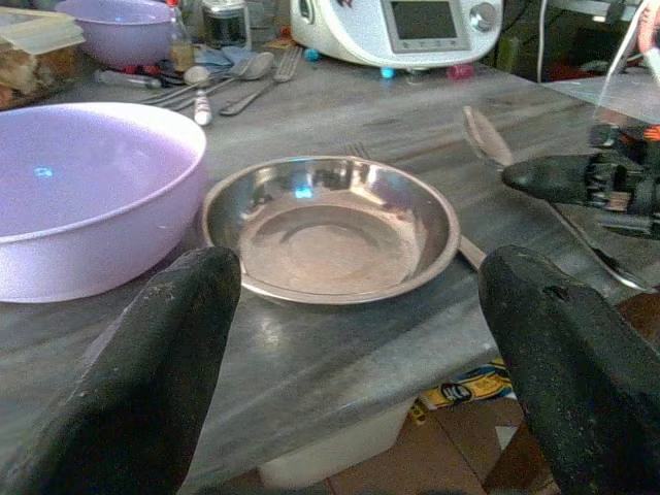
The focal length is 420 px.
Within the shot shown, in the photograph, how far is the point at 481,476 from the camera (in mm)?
832

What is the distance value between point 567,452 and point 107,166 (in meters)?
0.264

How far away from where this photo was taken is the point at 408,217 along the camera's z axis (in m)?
0.262

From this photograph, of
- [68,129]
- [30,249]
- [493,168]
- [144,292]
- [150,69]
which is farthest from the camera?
[150,69]

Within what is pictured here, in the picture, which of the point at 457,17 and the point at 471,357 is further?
the point at 457,17

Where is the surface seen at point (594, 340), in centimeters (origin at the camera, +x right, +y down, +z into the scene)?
(4.0, 1.5, 6.4)

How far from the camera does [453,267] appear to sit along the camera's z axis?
242 millimetres

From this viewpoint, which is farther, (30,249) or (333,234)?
(333,234)

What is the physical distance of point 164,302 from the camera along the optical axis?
7.0 centimetres

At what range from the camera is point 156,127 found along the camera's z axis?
0.804 feet

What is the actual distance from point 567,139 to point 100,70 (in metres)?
0.506

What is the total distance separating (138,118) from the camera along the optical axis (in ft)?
0.813

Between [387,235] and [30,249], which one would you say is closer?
[30,249]

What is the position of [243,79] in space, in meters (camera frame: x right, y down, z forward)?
(-0.112, -0.202, 0.508)

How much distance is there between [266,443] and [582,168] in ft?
0.771

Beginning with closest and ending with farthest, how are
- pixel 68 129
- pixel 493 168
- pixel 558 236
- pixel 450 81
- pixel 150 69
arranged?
pixel 68 129
pixel 558 236
pixel 493 168
pixel 150 69
pixel 450 81

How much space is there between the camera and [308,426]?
165 millimetres

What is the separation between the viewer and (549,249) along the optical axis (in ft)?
0.866

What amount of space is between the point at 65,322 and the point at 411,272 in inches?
6.86

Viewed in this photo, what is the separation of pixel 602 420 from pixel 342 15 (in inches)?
21.28

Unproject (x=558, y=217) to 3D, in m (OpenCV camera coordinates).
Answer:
(0.158, -0.020, 0.295)

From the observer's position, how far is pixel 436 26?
0.550 meters

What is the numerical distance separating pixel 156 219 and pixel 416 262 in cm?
13.8
